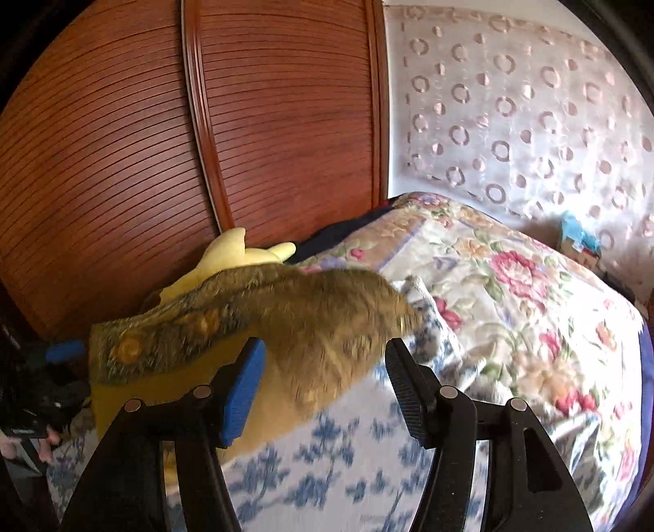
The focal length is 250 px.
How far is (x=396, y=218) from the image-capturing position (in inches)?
40.73

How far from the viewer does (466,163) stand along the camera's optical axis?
145.9 cm

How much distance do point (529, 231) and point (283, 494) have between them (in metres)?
1.93

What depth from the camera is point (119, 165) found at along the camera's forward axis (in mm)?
395

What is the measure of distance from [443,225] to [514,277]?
1.279 ft

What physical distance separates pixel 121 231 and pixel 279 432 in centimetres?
57.0

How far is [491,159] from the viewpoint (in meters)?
1.30

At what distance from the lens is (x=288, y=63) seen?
53.2 centimetres

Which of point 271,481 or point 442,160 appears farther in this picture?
point 442,160

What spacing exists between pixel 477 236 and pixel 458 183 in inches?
34.53

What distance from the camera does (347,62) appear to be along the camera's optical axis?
648 mm

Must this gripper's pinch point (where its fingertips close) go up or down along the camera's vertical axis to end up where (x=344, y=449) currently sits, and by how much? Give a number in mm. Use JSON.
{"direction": "down", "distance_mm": 158}

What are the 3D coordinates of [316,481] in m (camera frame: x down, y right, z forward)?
(0.224, -0.009, 0.224)

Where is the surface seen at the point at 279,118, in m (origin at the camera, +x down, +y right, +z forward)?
(-0.467, -0.128, 0.618)

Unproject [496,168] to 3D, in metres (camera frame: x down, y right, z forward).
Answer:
(-0.756, 1.158, 1.307)

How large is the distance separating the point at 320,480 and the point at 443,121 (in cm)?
197.5

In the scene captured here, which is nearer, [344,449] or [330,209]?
[344,449]

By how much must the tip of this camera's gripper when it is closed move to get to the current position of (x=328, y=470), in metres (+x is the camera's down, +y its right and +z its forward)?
(0.177, 0.003, 0.105)

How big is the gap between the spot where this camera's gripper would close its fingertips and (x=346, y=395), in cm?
20.8

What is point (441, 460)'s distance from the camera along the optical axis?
49 millimetres

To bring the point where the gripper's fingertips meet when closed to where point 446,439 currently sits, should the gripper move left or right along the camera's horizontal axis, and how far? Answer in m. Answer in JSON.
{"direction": "right", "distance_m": 0.033}

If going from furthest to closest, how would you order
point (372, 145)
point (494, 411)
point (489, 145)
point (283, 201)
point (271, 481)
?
point (489, 145)
point (372, 145)
point (283, 201)
point (271, 481)
point (494, 411)

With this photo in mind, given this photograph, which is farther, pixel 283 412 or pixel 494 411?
pixel 283 412

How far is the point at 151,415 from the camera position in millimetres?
62

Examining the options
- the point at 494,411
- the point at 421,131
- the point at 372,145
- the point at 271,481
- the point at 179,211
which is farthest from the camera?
the point at 421,131

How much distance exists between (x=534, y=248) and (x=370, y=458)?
117.0cm

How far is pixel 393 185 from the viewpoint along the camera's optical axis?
6.705ft
